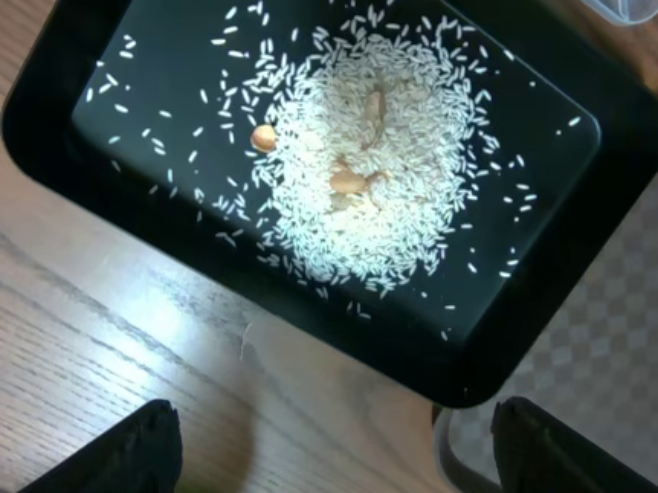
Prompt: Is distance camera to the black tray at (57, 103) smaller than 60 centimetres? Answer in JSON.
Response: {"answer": true}

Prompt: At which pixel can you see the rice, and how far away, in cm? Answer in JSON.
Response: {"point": [368, 157], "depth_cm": 26.3}

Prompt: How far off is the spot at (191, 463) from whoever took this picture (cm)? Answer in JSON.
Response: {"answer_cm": 30.3}

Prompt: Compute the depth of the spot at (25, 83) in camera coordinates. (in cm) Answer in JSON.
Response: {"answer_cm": 20.7}

